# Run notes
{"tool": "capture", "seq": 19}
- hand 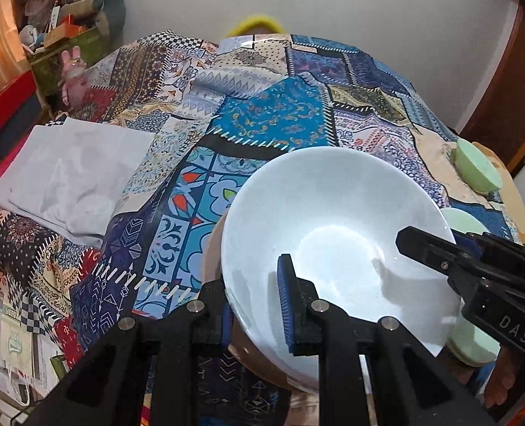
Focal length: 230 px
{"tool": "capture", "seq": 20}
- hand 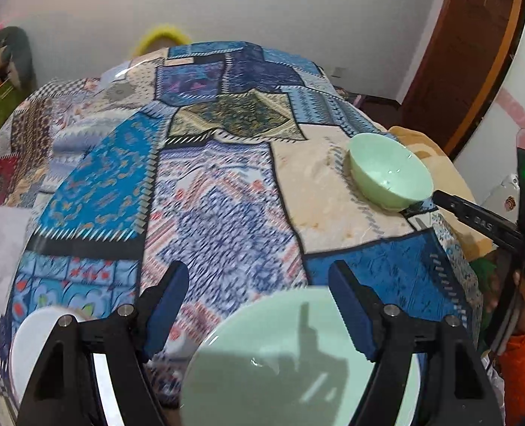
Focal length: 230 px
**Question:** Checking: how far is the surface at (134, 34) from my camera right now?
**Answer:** approx. 866 millimetres

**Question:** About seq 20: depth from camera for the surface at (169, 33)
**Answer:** approx. 940 millimetres

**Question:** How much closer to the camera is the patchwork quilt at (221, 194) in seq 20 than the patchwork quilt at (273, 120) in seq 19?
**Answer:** 69 millimetres

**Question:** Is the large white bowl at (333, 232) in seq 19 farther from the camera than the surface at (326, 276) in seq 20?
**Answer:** no

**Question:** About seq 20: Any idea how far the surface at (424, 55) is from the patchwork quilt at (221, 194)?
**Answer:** approx. 2326 millimetres

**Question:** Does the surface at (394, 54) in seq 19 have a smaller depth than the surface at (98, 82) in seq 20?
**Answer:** no

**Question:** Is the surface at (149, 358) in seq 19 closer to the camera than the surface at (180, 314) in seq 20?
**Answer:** yes

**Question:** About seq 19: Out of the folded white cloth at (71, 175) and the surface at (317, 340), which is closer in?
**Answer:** the surface at (317, 340)

